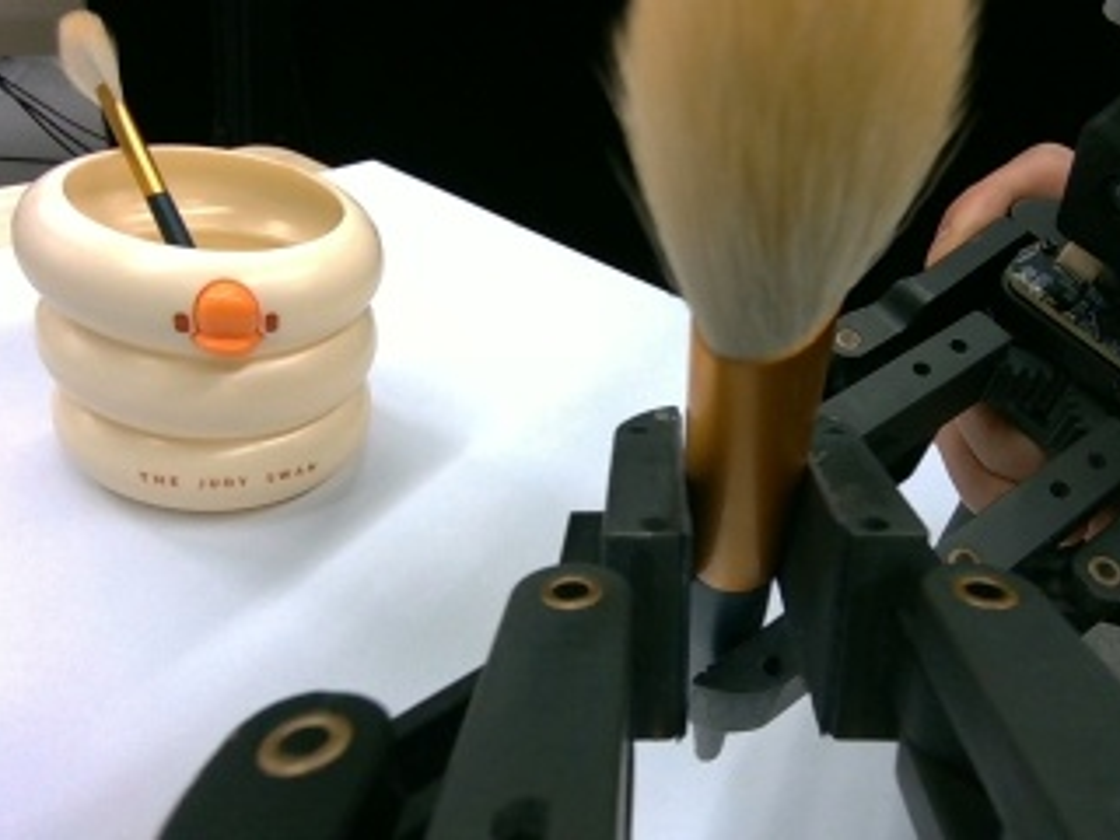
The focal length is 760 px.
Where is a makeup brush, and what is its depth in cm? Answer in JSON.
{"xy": [754, 435], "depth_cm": 7.9}
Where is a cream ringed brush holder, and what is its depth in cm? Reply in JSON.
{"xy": [201, 330], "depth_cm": 21.2}
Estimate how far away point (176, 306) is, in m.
0.208
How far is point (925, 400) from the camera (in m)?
0.144
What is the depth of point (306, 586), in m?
0.252
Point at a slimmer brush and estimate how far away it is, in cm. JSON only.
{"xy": [134, 148], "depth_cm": 24.4}
